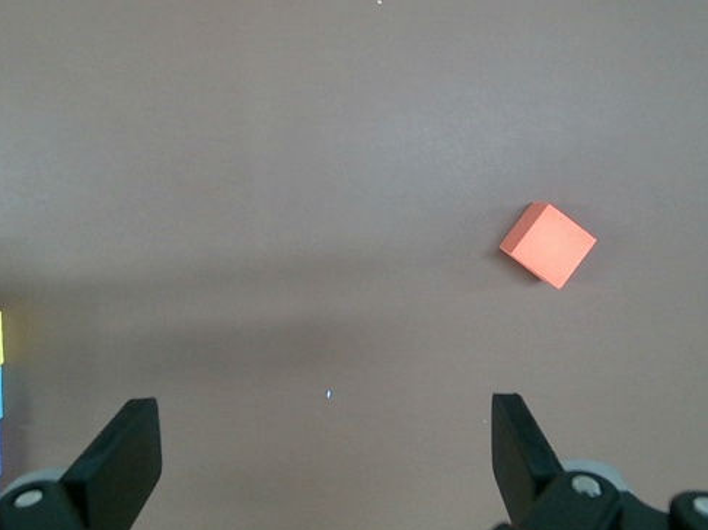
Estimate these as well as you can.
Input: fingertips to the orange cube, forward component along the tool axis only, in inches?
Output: 14.9 inches
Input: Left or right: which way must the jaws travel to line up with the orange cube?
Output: Right
